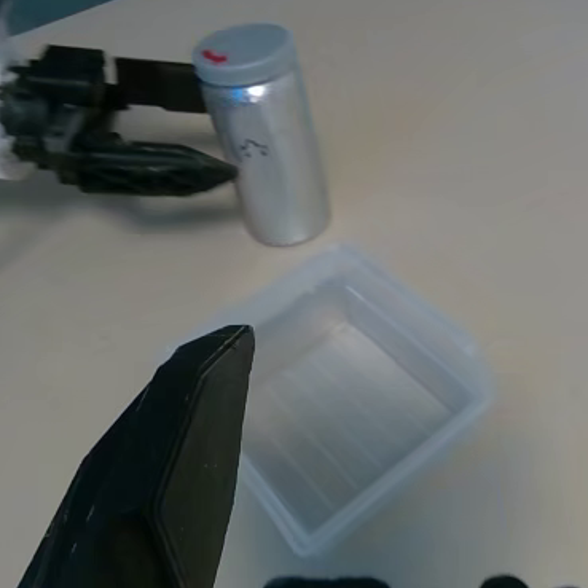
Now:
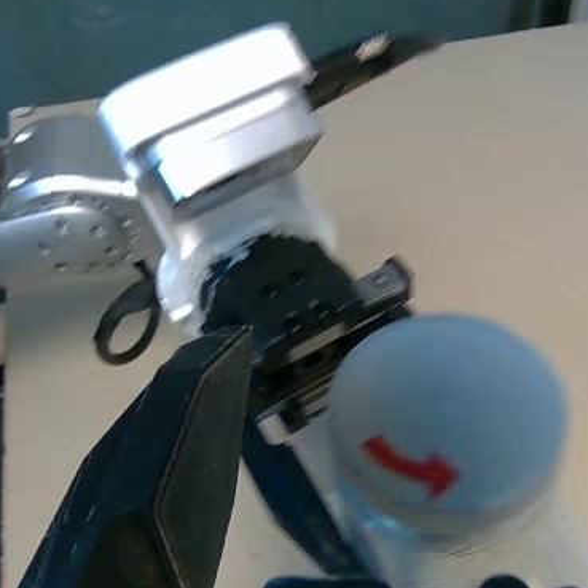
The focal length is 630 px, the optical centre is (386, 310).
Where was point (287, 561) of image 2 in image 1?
hidden
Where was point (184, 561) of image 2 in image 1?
on the gripper
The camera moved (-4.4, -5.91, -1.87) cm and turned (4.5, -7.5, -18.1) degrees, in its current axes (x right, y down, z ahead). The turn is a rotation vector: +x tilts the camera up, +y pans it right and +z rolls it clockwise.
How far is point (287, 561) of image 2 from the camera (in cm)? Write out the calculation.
In image 1: hidden, so can't triangulate
Depth ≈ 28.4 cm
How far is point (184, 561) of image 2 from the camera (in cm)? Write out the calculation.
In image 1: it moves with the camera, so can't triangulate
Depth ≈ 8.6 cm
